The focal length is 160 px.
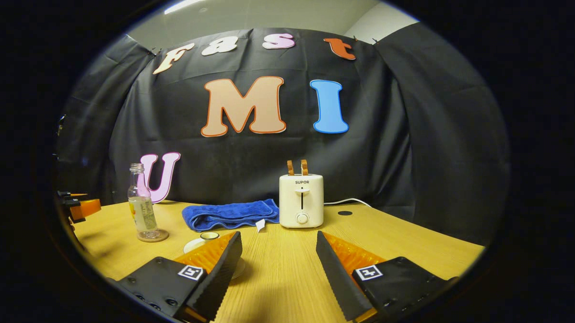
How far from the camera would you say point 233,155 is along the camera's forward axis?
73.3 cm

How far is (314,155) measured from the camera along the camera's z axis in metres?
0.766

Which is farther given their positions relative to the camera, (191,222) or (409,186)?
(409,186)

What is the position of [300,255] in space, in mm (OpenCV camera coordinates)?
(32, 237, 285)

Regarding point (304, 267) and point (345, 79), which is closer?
point (304, 267)

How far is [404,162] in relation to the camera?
0.702m

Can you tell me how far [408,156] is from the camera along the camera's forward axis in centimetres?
68.9

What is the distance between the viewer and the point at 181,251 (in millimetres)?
235

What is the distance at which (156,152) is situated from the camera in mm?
708

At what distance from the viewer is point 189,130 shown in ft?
2.337

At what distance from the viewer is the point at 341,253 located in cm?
10.1

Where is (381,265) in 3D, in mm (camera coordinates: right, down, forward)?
(62, 74, 63)

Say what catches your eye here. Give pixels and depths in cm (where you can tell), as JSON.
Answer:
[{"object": "wooden table", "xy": [282, 279], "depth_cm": 19.1}, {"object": "folded blue towel", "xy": [229, 214], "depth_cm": 50.1}, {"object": "white toaster", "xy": [301, 200], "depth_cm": 45.3}, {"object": "teacup", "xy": [209, 236]}, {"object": "coaster", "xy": [154, 236]}, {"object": "bottle", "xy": [142, 203]}]

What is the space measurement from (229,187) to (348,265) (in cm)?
75.1

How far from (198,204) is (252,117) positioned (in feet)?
2.012

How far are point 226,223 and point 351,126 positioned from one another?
77.0 cm

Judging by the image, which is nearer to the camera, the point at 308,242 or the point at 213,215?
the point at 308,242

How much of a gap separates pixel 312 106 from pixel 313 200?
0.557 metres
